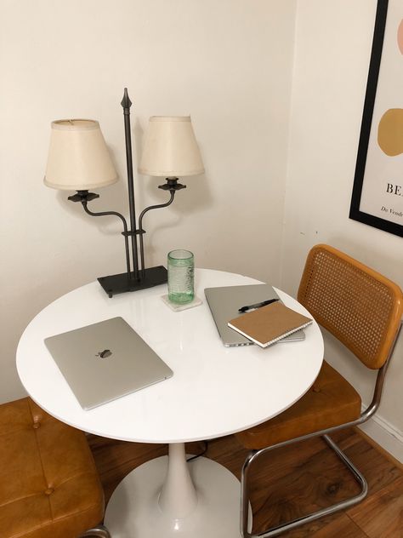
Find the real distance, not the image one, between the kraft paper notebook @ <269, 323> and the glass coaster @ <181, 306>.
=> 0.9 ft.
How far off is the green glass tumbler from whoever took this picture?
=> 5.7 ft.
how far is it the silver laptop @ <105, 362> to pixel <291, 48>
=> 4.2 ft.
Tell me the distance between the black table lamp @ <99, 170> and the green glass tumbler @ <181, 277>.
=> 1.2 ft.
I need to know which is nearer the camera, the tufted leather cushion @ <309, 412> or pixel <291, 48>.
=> The tufted leather cushion @ <309, 412>.
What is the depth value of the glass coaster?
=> 5.8 ft.
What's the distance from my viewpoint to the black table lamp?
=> 5.4 ft.
